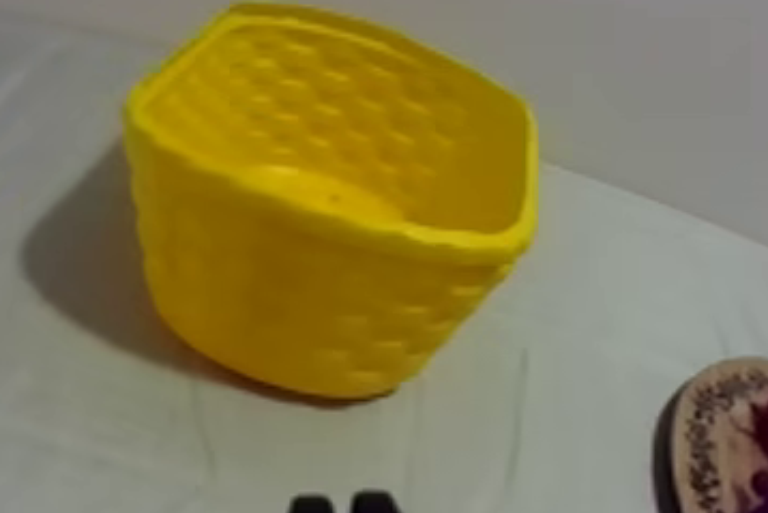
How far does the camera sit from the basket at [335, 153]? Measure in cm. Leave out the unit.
54.0
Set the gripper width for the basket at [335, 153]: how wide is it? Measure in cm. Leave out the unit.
17.3
